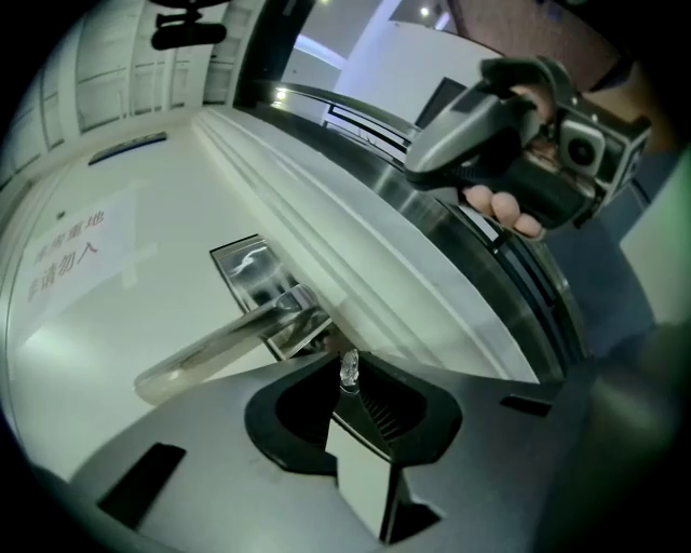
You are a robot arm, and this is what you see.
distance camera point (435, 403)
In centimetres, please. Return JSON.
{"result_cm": 4.5}

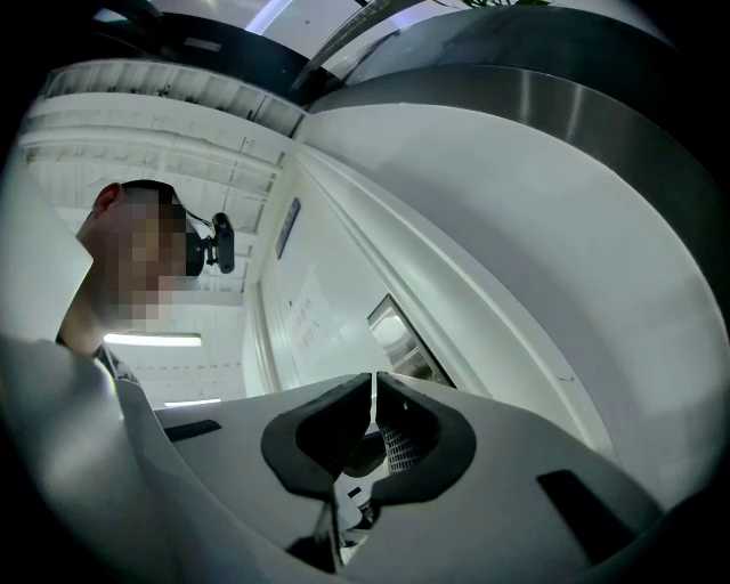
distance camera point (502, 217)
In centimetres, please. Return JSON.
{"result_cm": 15.7}

